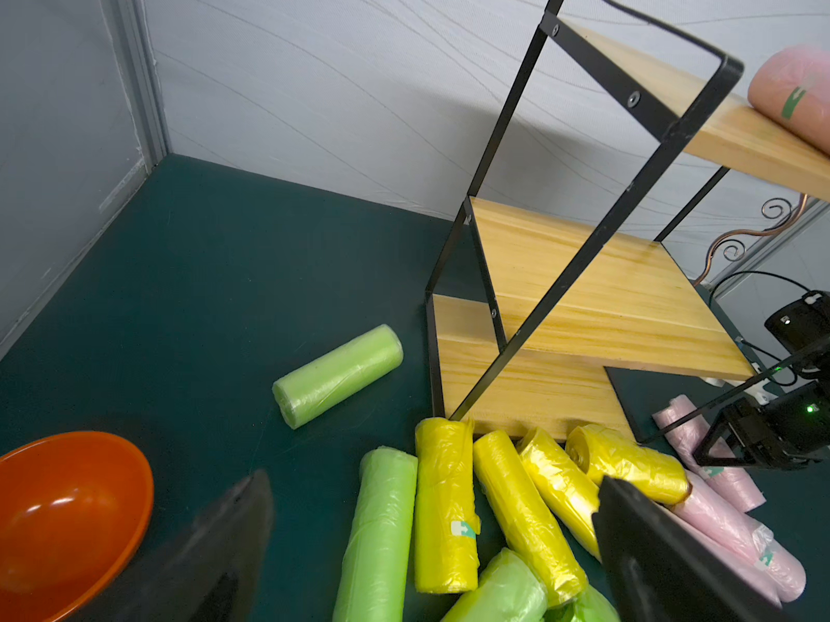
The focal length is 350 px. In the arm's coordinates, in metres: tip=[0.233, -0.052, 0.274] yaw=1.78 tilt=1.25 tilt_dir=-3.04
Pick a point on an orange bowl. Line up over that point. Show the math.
Orange bowl: at (47, 519)
Going straight down, the gripper lands at: (337, 598)
Gap right in the image ≈ -0.208 m
Gap up in the image ≈ 0.036 m
Image right, in the arm's axes = (cos(yaw), sin(yaw)) = (cos(1.78), sin(1.78)) = (-0.208, 0.978)
Image up, in the arm's axes = (-sin(yaw), cos(yaw)) = (-0.978, -0.208)
Move = gap right * image right + gap up * image up = -0.208 * (-0.208, 0.978) + 0.036 * (-0.978, -0.208) = (0.008, -0.211) m
New position = tip + move = (0.233, -0.052) + (0.008, -0.211) = (0.241, -0.263) m
Distance to move = sqrt(0.008^2 + (-0.211)^2) = 0.211 m
Lined up already (within 0.02 m)? 0.211 >= 0.02, so no
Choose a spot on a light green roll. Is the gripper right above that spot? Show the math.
Light green roll: at (344, 370)
Going straight down, the gripper lands at: (337, 598)
Gap right in the image ≈ -0.027 m, after correcting for the viewing angle (in raw pixels, the point is right of the landing spot)
Gap up in the image ≈ 0.173 m
Image right, in the arm's axes = (cos(yaw), sin(yaw)) = (cos(1.78), sin(1.78)) = (-0.208, 0.978)
Image up, in the arm's axes = (-sin(yaw), cos(yaw)) = (-0.978, -0.208)
Move = gap right * image right + gap up * image up = -0.027 * (-0.208, 0.978) + 0.173 * (-0.978, -0.208) = (-0.164, -0.062) m
New position = tip + move = (0.233, -0.052) + (-0.164, -0.062) = (0.069, -0.114) m
Distance to move = sqrt((-0.164)^2 + (-0.062)^2) = 0.175 m
Lined up (within 0.02 m)? 0.175 >= 0.02, so no
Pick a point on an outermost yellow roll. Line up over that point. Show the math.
Outermost yellow roll: at (528, 523)
Going straight down, the gripper lands at: (337, 598)
Gap right in the image ≈ 0.158 m
Gap up in the image ≈ 0.051 m
Image right, in the arm's axes = (cos(yaw), sin(yaw)) = (cos(1.78), sin(1.78)) = (-0.208, 0.978)
Image up, in the arm's axes = (-sin(yaw), cos(yaw)) = (-0.978, -0.208)
Move = gap right * image right + gap up * image up = 0.158 * (-0.208, 0.978) + 0.051 * (-0.978, -0.208) = (-0.083, 0.144) m
New position = tip + move = (0.233, -0.052) + (-0.083, 0.144) = (0.150, 0.092) m
Distance to move = sqrt((-0.083)^2 + 0.144^2) = 0.166 m
Lined up already (within 0.02 m)? 0.166 >= 0.02, so no
